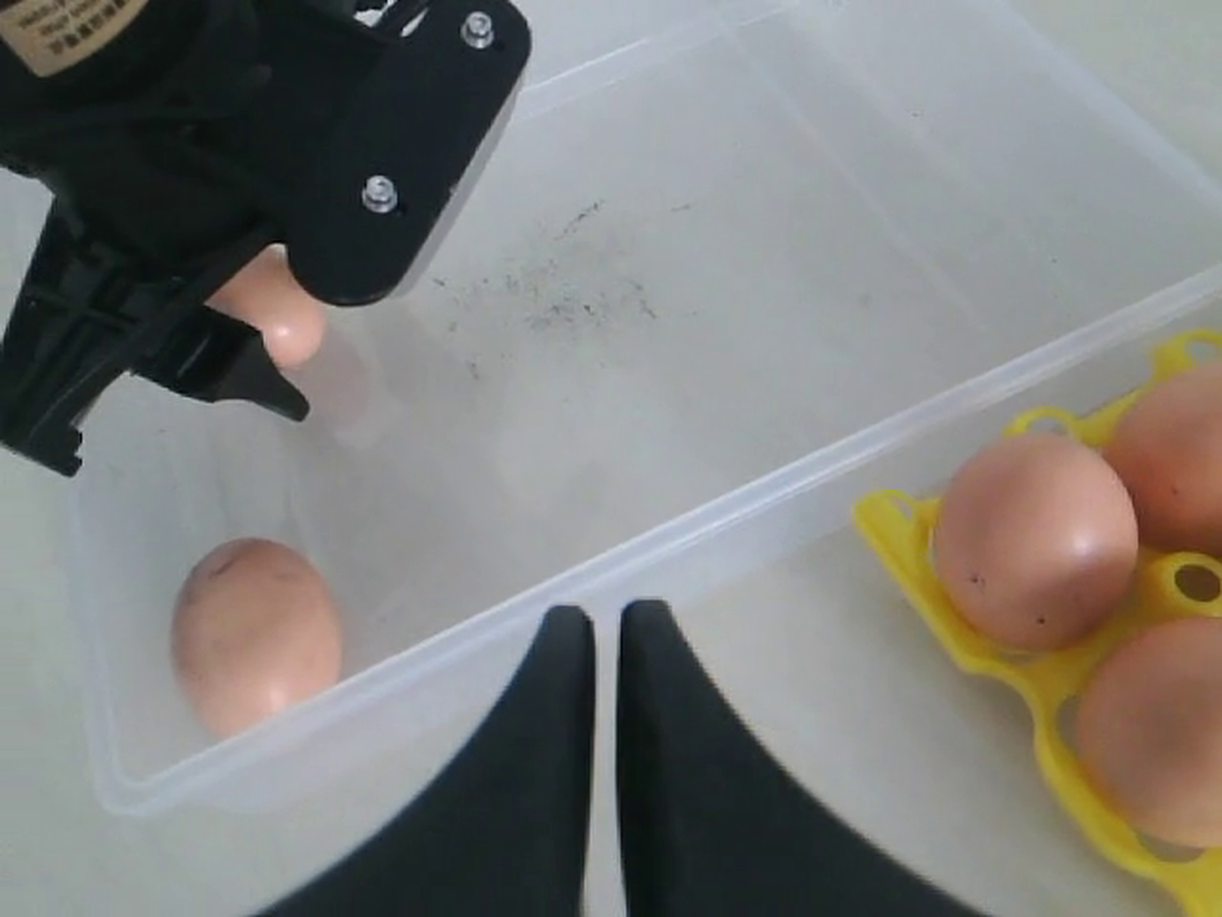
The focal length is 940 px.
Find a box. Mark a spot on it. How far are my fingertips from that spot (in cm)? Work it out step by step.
Where the fingertips would meet: at (601, 668), depth ≈ 12.0 cm
Box: at (760, 224), depth ≈ 35.8 cm
Forward = object depth - fingertip depth = 35.8 - 12.0 = 23.8 cm
Right of the fingertips ≈ 5.9 cm
Down from the fingertips ≈ -10.6 cm
Distance = sqrt(forward^2 + right^2 + down^2) = sqrt(23.8^2 + 5.9^2 + (-10.6)^2) = 26.7 cm
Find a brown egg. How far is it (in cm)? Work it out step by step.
Pixel: (1037, 526)
Opposite edges: (989, 448), (1082, 634)
Apparent span = sqrt((1082 - 989)^2 + (634 - 448)^2) = 208 px
Physical span ≈ 4.6 cm
Depth = focal length * physical span / apparent span = 940 * 4.6 / 208 = 20.8 cm
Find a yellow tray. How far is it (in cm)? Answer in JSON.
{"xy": [1177, 583], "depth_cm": 21.9}
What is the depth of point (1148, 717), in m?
0.190
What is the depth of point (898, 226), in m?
0.350
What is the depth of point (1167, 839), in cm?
19.1
